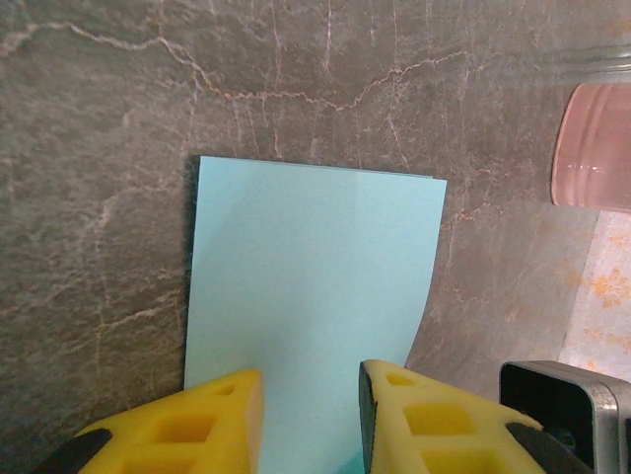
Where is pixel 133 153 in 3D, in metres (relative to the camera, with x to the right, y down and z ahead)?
(-0.029, -0.014, 0.063)

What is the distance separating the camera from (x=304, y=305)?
10.1 centimetres

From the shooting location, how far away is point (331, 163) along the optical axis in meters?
0.10

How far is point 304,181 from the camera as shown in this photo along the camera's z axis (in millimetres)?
91

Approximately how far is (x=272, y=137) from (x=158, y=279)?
3.7 centimetres

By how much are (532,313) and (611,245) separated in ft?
1.16

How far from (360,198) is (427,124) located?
4.4 centimetres

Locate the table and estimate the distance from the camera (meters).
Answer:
(99, 148), 0.059 meters

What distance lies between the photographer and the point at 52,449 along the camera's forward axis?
0.208ft

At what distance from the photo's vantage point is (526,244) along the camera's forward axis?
267mm

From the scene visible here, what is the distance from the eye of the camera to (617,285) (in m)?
0.56

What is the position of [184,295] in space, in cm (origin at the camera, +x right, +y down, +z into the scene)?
(-2.5, 1.1, 7.6)

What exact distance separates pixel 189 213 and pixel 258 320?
32 millimetres

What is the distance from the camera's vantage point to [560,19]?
0.22 meters

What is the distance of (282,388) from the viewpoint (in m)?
0.10

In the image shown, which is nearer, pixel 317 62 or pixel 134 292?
pixel 134 292

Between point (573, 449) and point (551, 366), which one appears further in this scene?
point (551, 366)

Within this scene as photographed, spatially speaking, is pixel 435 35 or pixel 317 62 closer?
pixel 317 62
